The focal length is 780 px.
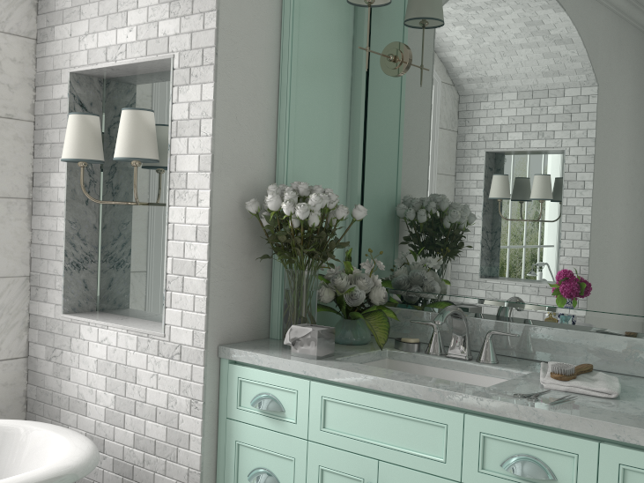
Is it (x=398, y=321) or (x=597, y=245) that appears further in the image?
(x=398, y=321)

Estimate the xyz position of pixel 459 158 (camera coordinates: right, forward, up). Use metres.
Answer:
(0.56, 3.17, 0.34)

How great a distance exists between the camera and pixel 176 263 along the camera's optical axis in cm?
304

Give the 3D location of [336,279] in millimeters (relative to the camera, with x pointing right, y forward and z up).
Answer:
(59, 3111, -153)

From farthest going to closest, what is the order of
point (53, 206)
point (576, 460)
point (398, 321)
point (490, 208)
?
point (53, 206), point (398, 321), point (490, 208), point (576, 460)

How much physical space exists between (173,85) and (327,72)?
68 centimetres

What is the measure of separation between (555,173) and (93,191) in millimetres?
2050

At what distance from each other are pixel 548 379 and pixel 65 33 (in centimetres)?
254

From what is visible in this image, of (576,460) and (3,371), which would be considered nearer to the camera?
(576,460)

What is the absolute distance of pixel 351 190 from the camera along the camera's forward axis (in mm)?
3482

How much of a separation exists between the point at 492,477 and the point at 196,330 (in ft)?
4.08

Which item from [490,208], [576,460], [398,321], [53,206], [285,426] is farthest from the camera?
[53,206]

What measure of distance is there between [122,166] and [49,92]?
0.49 meters

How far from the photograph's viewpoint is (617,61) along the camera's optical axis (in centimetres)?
278

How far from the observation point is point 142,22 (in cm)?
317

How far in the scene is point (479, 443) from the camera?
233 centimetres

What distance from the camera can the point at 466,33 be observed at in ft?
10.3

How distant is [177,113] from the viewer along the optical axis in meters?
3.04

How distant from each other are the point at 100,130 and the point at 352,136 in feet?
3.61

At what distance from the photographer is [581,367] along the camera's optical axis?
2568 mm

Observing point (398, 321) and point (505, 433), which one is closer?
point (505, 433)

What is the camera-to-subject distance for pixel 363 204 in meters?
3.46

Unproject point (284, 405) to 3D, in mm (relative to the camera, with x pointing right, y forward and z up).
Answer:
(-137, 2810, -592)
